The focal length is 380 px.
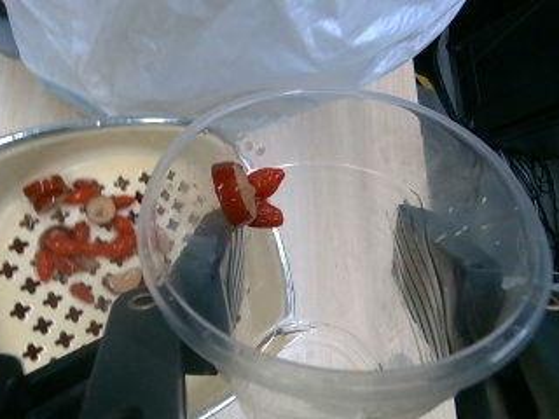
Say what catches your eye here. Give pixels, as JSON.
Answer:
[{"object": "tilted cup", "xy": [345, 262]}]

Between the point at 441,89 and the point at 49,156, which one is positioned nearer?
the point at 49,156

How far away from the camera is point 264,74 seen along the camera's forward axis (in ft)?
0.56

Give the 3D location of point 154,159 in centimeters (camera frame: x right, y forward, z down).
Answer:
(-6.8, 20.7, -2.7)

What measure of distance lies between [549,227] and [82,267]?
7.433 ft

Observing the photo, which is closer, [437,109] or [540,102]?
[540,102]

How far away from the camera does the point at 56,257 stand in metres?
0.17

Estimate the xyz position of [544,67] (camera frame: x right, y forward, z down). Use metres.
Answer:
(0.967, 1.359, -0.520)

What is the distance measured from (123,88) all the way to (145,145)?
3.5 cm

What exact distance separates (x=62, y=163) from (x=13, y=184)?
0.02m

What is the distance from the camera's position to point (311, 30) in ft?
0.49

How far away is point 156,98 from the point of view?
20.0 centimetres

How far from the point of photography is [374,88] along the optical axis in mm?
479

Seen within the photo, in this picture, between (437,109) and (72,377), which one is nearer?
(72,377)

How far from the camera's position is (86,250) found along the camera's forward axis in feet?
0.59

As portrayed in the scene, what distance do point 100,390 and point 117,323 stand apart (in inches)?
0.63

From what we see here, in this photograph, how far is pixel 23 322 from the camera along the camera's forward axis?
165 mm

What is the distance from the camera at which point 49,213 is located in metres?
0.18
